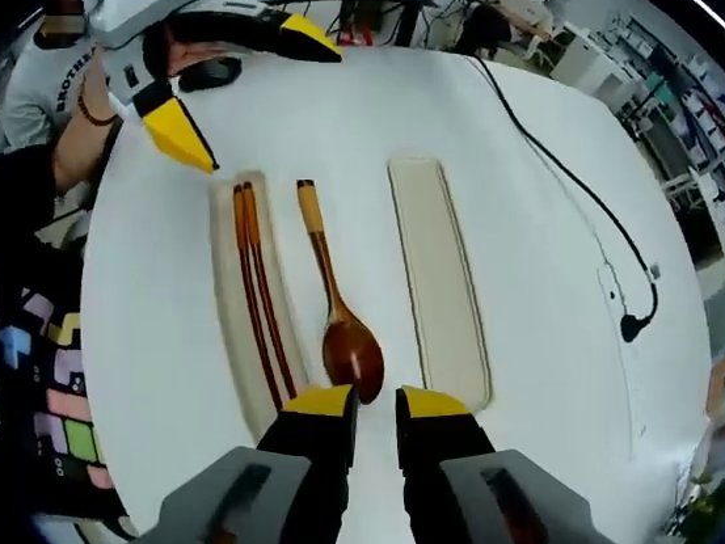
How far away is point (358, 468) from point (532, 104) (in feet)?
1.866

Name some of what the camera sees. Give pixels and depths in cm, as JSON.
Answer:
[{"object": "wooden spoon", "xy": [334, 308], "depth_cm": 19.8}, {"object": "white table", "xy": [539, 342], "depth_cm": 21.0}, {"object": "cutlery case", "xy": [235, 306], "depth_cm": 19.1}]

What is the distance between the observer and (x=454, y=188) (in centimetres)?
25.5

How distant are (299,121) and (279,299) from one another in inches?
7.62

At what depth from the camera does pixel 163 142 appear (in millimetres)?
98

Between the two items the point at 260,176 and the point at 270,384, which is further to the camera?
the point at 260,176

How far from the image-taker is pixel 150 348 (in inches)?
6.66

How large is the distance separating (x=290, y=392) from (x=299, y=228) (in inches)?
5.00

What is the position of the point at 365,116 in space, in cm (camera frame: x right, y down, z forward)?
(0.1, -17.5, 27.7)

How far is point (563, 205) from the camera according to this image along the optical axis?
0.906 feet

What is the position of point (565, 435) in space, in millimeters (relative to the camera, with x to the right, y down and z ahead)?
(195, 164, 180)

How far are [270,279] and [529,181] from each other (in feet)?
0.997

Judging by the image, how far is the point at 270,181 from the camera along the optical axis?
23.2 centimetres

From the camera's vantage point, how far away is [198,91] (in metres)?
0.270

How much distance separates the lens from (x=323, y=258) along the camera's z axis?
210 mm

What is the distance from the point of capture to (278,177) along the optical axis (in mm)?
234

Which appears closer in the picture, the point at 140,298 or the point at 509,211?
the point at 140,298
